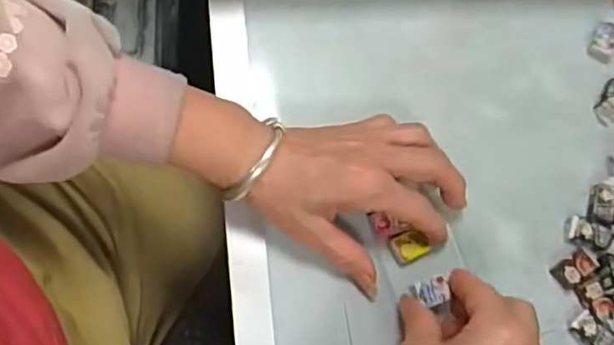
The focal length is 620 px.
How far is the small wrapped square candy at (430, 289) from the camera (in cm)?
37.4
